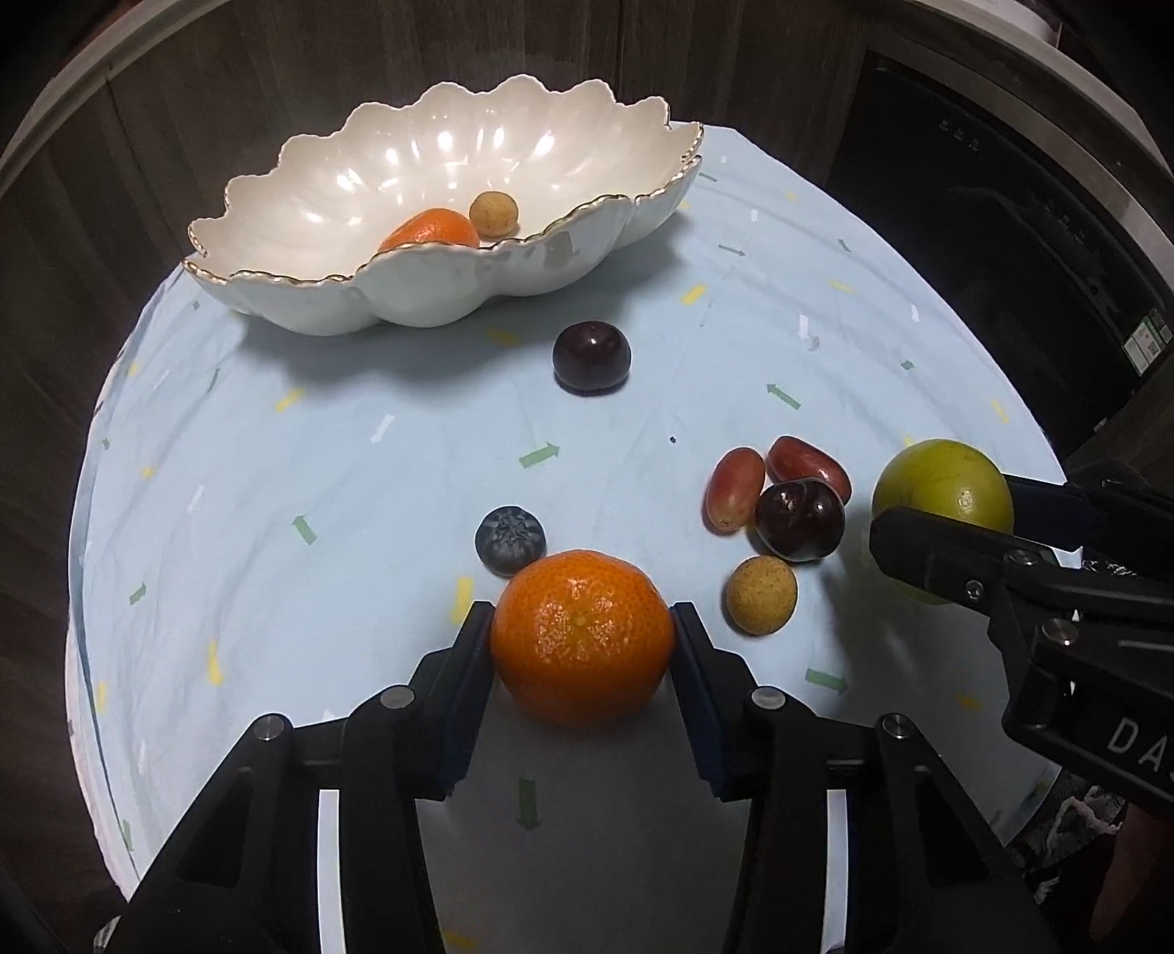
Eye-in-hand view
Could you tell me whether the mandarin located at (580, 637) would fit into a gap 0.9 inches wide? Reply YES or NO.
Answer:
NO
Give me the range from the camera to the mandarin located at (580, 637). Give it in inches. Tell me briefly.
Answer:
Around 3.7 inches.
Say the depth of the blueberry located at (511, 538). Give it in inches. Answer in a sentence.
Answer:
Its depth is about 5.1 inches.
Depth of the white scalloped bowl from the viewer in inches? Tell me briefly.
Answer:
About 9.3 inches from the camera.
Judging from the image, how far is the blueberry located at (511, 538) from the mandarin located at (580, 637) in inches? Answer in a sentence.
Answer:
They're about 1.8 inches apart.
